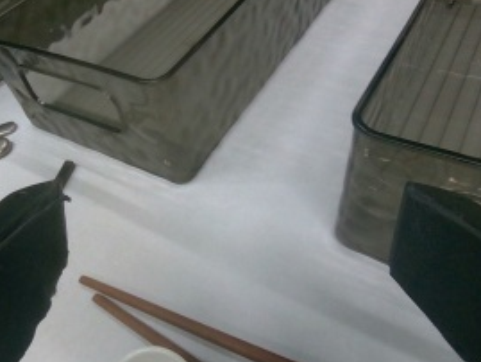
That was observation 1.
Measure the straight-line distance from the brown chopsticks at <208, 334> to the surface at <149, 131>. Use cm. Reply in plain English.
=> ~10.5 cm
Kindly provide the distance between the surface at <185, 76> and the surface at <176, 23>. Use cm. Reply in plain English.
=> Looks like 19.3 cm.
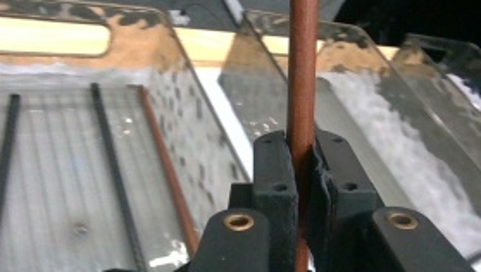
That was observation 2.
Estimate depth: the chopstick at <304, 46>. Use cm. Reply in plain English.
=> I'd estimate 9.3 cm.
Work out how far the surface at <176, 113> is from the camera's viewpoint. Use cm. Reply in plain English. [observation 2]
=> Estimated at 27.9 cm.
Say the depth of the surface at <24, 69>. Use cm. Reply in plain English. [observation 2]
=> Maybe 28.2 cm.
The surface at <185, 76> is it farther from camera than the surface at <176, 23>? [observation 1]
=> No.
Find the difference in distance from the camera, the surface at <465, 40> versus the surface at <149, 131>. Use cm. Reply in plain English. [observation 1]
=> Just about 9.3 cm.
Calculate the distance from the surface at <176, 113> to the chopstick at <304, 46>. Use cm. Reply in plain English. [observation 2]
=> ~19.6 cm
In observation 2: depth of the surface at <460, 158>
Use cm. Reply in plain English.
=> Its depth is about 31.7 cm.
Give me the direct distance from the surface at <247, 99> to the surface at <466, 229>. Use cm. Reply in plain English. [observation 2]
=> I get 22.6 cm.
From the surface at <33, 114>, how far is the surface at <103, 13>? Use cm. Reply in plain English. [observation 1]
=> I get 11.2 cm.
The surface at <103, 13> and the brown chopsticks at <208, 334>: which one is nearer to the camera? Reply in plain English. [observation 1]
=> I'd say the brown chopsticks at <208, 334>.
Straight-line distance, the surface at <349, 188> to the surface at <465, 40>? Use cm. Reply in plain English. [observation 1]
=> Approximately 20.0 cm.
